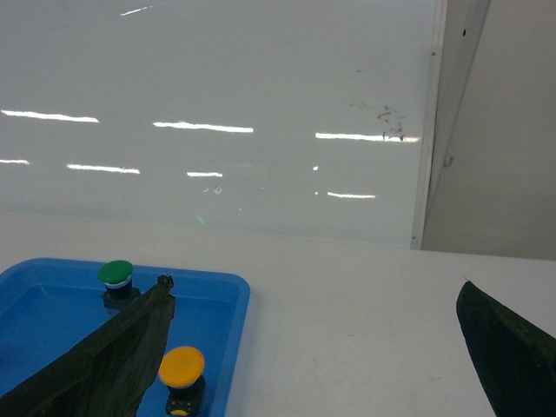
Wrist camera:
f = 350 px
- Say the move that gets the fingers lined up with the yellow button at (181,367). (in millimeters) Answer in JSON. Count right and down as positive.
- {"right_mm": -98, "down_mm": 189}
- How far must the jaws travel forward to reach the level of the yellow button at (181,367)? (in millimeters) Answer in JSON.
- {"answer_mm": 118}
